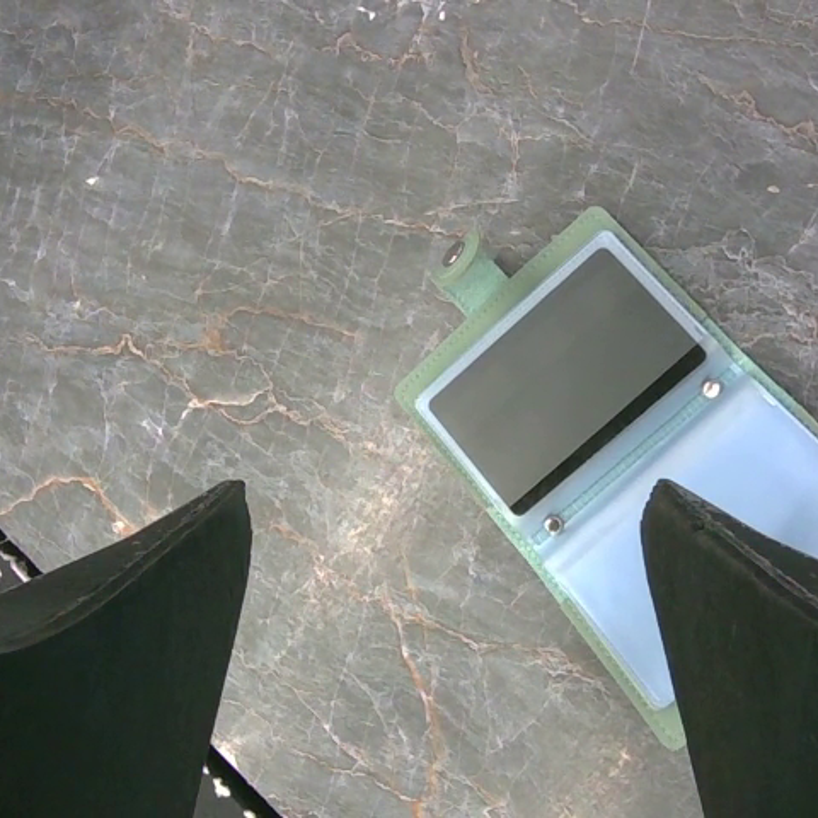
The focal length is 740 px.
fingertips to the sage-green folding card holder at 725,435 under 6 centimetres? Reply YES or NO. NO
